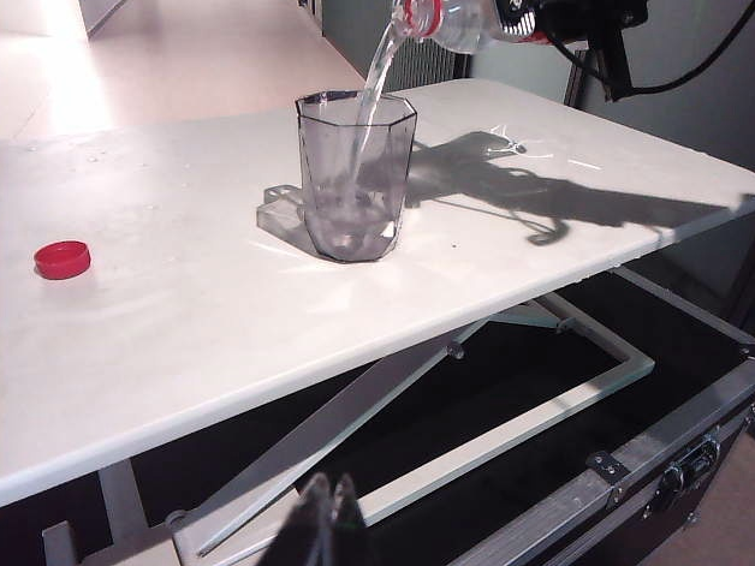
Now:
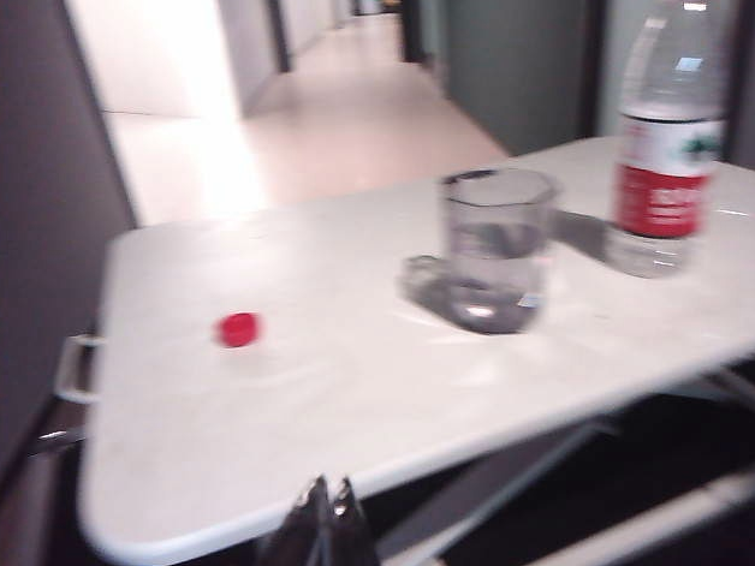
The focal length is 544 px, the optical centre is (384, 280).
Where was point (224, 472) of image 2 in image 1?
[41, 413]
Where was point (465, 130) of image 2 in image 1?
[342, 70]
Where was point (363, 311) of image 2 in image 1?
[215, 241]
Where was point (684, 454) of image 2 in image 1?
[527, 376]
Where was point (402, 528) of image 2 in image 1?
[261, 461]
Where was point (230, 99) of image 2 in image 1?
[76, 14]
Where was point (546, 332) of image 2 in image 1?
[402, 260]
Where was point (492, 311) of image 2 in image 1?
[349, 239]
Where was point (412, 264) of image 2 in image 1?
[273, 194]
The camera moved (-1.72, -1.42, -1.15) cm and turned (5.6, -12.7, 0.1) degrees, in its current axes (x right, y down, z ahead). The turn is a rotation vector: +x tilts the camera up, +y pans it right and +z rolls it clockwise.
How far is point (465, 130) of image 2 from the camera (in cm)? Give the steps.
Match in image 1: (342, 70)
Lens distortion: small
With the camera's turn undone = (342, 70) rotated by (-5.6, 12.7, -0.1) degrees = (462, 128)
Parallax in x = 462 - 465 = -3 px, too small to triangulate
Depth by eye: about 441.8 cm
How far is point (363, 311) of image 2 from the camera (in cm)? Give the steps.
Match in image 1: (215, 241)
Lens distortion: small
With the camera's turn undone = (215, 241) rotated by (-5.6, 12.7, -0.1) degrees = (341, 295)
Parallax in x = 341 - 363 = -22 px
Pixels from centre = 341 - 384 = -43 px
Depth = (focal length * move right - pixels from centre * move ahead) / parallax = (544 * (-1.72) - (-43) * (-1.15)) / (-22) = (-935.68 - 49.45) / (-22) = -985.13 / (-22) = 44.8 cm
